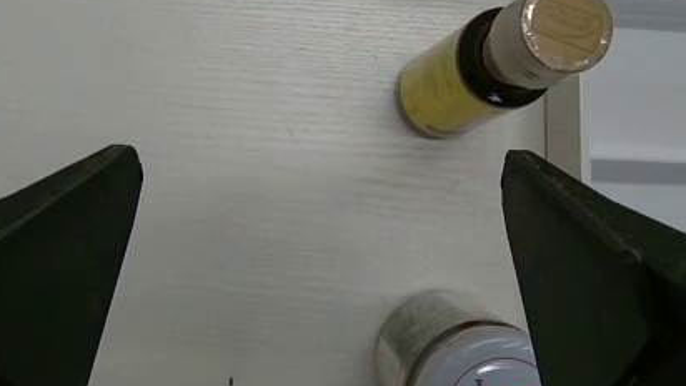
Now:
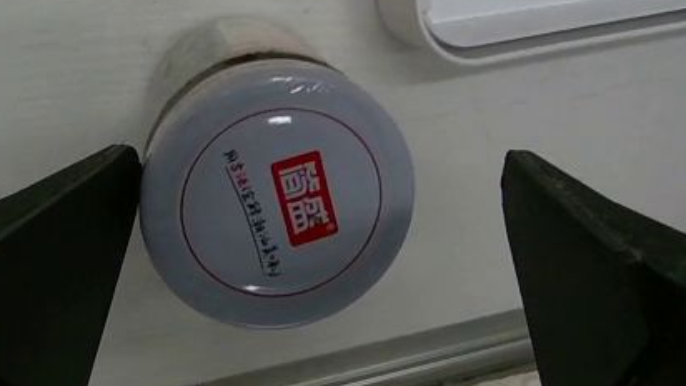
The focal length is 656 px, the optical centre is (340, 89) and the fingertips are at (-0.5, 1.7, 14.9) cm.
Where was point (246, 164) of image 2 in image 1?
out of view
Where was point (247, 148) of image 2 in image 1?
[487, 380]
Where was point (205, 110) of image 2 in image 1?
[460, 354]
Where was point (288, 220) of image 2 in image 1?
out of view
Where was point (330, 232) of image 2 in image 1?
out of view
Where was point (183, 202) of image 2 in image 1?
out of view
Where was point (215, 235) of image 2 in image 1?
out of view
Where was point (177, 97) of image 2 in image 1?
[434, 342]
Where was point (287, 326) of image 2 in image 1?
out of view
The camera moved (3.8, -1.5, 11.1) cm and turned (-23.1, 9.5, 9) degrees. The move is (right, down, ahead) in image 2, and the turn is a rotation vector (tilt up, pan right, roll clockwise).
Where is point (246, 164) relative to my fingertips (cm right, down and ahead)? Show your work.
Same point in image 1: out of view, so can't triangulate
Estimated depth ≈ 13.6 cm
Right of the camera = (x - centre x) × depth / focal length = (246 - 340) × 13.6 / 656 = -1.9 cm
Down from the camera = (y - centre y) × depth / focal length = (164 - 89) × 13.6 / 656 = 1.6 cm
From the fingertips = (right, down, depth) - fingertips = (-1.9, 1.6, 13.6) - (-0.5, 1.7, 14.9) = (-1.4, -0.1, -1.3) cm
Between the fingers? maybe
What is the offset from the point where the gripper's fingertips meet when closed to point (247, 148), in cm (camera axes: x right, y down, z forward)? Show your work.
Same point in image 1: (487, 380)
Lens distortion: small
With the camera's turn undone = (487, 380) rotated by (23.1, -9.5, -9) degrees = (387, 80)
Disparity in x = 387 - 247 = 140 px
Pixels from centre = 387 - 340 = 47 px
Depth = (focal length × move right - pixels from centre × move ahead) / disparity = (656 × 3.8 - 47 × 11.1) / 140 = (2492.8 - 521.7) / 140 = 1971.1 / 140 = 14.1 cm
Right of the camera = (x - centre x) × depth / focal length = (247 - 340) × 14.1 / 656 = -2.0 cm
Down from the camera = (y - centre y) × depth / focal length = (148 - 89) × 14.1 / 656 = 1.3 cm
From the fingertips = (right, down, depth) - fingertips = (-2.0, 1.3, 14.1) - (-0.5, 1.7, 14.9) = (-1.5, -0.4, -0.8) cm
Between the fingers? yes
